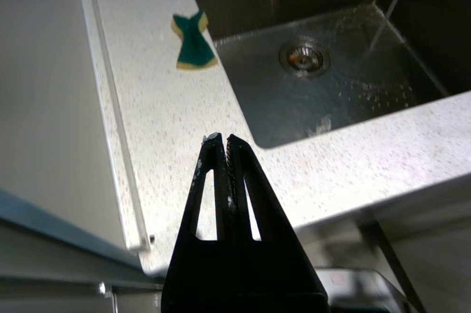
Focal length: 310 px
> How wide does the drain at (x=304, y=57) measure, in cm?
~11.5 cm
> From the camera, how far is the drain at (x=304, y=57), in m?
~0.715 m
